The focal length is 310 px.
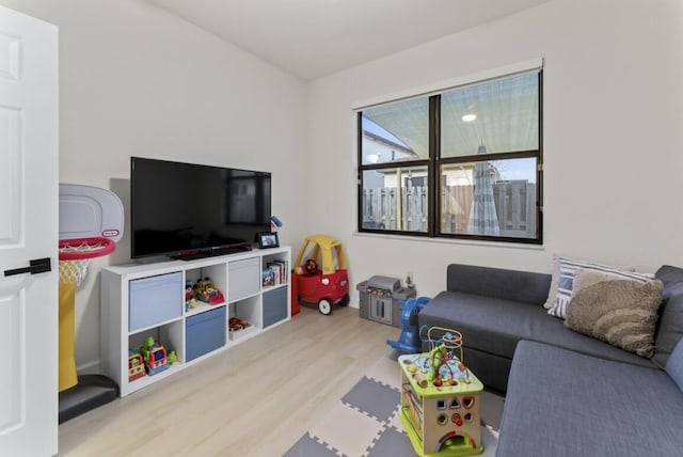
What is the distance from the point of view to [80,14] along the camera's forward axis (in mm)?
1993

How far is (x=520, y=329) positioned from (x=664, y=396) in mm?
678

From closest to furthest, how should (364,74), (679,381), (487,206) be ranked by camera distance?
1. (679,381)
2. (487,206)
3. (364,74)

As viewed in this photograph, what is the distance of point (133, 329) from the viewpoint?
1.94m

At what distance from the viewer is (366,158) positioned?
3.49 m

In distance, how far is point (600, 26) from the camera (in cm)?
218

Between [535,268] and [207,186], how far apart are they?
9.05ft

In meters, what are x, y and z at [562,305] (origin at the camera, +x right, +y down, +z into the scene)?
(1.42, 0.50, 1.96)

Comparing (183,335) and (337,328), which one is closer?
(183,335)

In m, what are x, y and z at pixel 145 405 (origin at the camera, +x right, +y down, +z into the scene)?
(-1.15, 1.04, 1.80)

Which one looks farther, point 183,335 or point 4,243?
point 183,335

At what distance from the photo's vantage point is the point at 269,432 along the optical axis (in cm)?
158

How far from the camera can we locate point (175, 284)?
2.15 metres

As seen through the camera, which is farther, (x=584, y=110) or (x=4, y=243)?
(x=584, y=110)

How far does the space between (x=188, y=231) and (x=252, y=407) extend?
1.35 metres

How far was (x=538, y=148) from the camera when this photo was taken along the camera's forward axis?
2498 mm

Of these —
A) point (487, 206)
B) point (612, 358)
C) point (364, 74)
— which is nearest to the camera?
point (612, 358)

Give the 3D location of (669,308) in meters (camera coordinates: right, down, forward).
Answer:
(1.63, 0.40, 1.52)

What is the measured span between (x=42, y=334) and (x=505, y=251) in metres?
3.03

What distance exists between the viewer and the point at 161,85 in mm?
2416

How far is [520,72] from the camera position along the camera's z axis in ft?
8.11

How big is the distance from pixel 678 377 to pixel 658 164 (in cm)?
146

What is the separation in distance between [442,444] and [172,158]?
2668 mm
